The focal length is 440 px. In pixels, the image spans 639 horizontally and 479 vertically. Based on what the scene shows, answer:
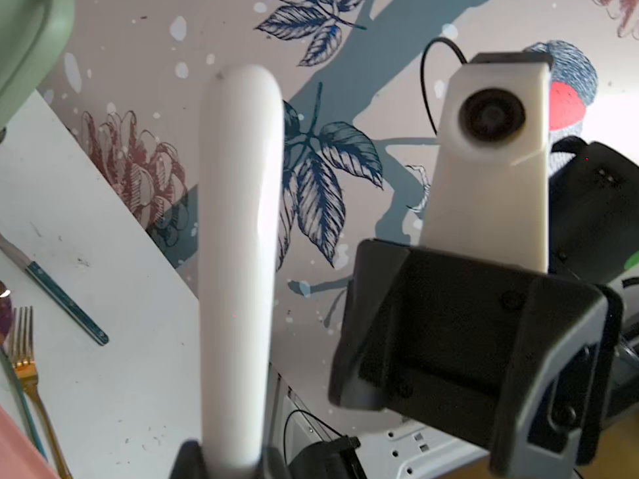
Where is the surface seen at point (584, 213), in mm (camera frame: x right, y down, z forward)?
(129, -13, 254)

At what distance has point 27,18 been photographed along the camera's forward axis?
31.7 cm

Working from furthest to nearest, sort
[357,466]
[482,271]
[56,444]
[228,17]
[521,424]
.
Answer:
[228,17]
[357,466]
[56,444]
[482,271]
[521,424]

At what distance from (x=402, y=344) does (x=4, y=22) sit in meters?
0.375

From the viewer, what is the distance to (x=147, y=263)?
0.639m

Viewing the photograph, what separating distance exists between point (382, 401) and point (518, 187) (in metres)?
0.099

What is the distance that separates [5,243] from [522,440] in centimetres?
47.1

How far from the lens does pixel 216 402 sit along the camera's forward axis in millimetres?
84

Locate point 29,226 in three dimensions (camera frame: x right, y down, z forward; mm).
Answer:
(-334, -14, 456)

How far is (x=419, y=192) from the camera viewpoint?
0.749 m

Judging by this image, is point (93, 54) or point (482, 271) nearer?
point (482, 271)

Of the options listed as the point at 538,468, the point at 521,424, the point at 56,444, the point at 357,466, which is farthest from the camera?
the point at 357,466

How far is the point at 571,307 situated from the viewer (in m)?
0.169

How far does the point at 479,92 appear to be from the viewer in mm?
176

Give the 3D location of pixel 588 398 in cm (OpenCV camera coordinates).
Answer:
(9.8, 5.5, 19.5)

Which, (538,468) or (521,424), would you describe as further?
(538,468)

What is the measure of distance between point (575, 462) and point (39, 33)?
412 mm

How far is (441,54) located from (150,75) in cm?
46.0

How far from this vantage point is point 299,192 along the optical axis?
74.7cm

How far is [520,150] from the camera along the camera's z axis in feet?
0.582

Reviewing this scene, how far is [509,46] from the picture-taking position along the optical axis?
27.18 inches

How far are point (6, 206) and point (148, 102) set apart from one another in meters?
0.329

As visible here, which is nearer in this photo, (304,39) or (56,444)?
(56,444)
